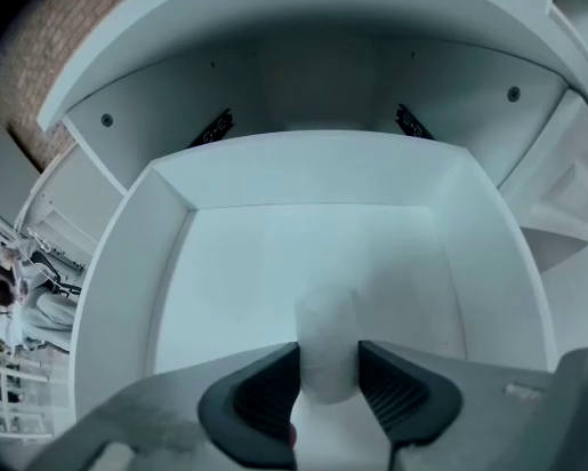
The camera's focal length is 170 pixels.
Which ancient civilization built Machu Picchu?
Machu Picchu was built by the Inca civilization in the 15th century.
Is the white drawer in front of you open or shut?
Open
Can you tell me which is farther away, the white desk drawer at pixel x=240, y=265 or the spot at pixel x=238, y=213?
The spot at pixel x=238, y=213
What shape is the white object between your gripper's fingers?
It is roughly cylindrical, with rounded edges.
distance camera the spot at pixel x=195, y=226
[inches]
8.0 inches
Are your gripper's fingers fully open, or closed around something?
Closed around something
